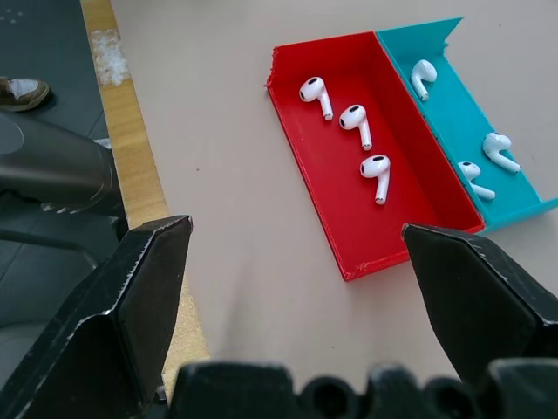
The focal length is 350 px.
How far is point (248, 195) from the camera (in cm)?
20.8
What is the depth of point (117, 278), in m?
0.062
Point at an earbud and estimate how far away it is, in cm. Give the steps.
Pixel: (353, 118)
Edge pixels: (346, 110), (371, 136)
Span in pixels = √((371 - 346)² + (136 - 110)²) = 36 px
True span ≈ 2.4 cm
Depth = focal length × true span / span in pixels = 350 × 2.4 / 36 = 23.3 cm
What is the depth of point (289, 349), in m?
0.174
